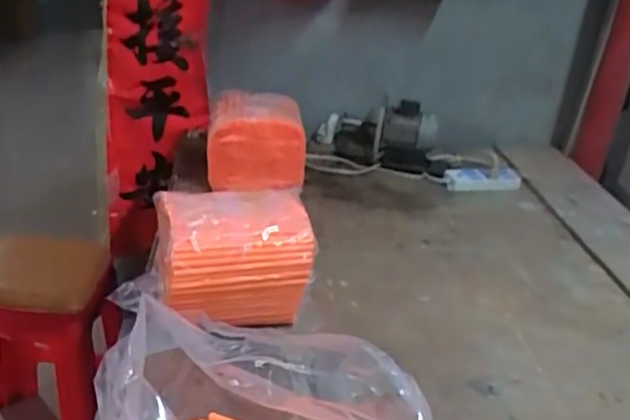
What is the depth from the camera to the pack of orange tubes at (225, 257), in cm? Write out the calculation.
Edge pixels: (155, 258), (314, 257)
Actual span parallel to the image plane ≈ 24.2 cm
Span in the image = sqrt((314 - 155)^2 + (258 - 257)^2) = 159 px
Focal length ≈ 670 px
Depth = focal length * actual span / span in the image = 670 * 24.2 / 159 = 102.0 cm
